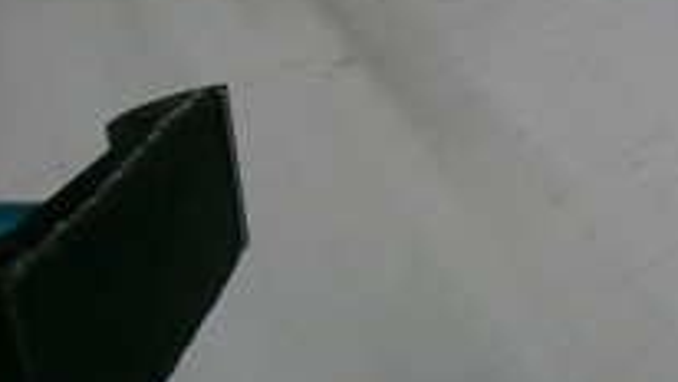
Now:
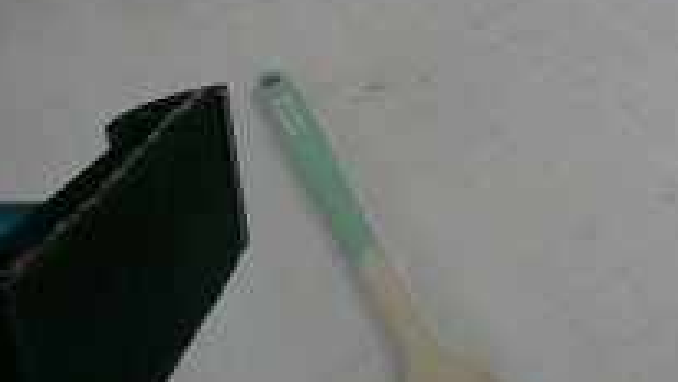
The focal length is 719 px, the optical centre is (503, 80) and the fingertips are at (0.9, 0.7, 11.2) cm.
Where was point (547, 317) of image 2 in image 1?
[516, 279]
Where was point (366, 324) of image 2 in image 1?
[336, 289]
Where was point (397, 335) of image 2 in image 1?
[366, 299]
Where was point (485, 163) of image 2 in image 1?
[455, 132]
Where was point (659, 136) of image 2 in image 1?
[628, 104]
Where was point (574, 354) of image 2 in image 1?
[542, 313]
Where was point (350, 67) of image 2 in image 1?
[321, 43]
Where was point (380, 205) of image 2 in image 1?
[351, 175]
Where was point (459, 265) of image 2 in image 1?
[429, 231]
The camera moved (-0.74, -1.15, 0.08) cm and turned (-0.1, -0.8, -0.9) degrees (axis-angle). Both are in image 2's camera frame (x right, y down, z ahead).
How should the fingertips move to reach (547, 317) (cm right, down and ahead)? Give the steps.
In image 1: (516, 279)
Lens distortion: small
Corrected for the turn = (516, 279) rotated by (0.1, 0.8, 0.9) degrees = (523, 278)
Parallax in y = 278 - 317 = -39 px
Pixels from centre = 278 - 80 = 198 px
Depth = (focal length * move down - pixels from centre * move ahead) / parallax = (719 * (-1.15) - 198 * 0.08) / (-39) = (-826.85 - 15.84) / (-39) = -842.69 / (-39) = 21.6 cm
Right of the camera = (x - centre x) * depth / focal length = (547 - 503) * 21.6 / 719 = 1.3 cm
Down from the camera = (y - centre y) * depth / focal length = (317 - 80) * 21.6 / 719 = 7.1 cm
From the fingertips = (right, down, depth) - fingertips = (1.3, 7.1, 21.6) - (0.9, 0.7, 11.2) = (0.4, 6.4, 10.4) cm
If I closed now, would that point be between the fingertips? no
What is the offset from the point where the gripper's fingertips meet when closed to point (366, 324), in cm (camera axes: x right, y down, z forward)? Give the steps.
In image 1: (336, 289)
Lens distortion: small
Corrected for the turn = (336, 289) rotated by (0.1, 0.8, 0.9) degrees = (343, 284)
Parallax in y = 284 - 324 = -40 px
Pixels from centre = 284 - 80 = 204 px
Depth = (focal length * move down - pixels from centre * move ahead) / parallax = (719 * (-1.15) - 204 * 0.08) / (-40) = (-826.85 - 16.32) / (-40) = -843.17 / (-40) = 21.1 cm
Right of the camera = (x - centre x) * depth / focal length = (366 - 503) * 21.1 / 719 = -4.0 cm
Down from the camera = (y - centre y) * depth / focal length = (324 - 80) * 21.1 / 719 = 7.2 cm
From the fingertips = (right, down, depth) - fingertips = (-4.0, 7.2, 21.1) - (0.9, 0.7, 11.2) = (-4.9, 6.5, 9.9) cm
If I closed now, would that point be between the fingertips? no
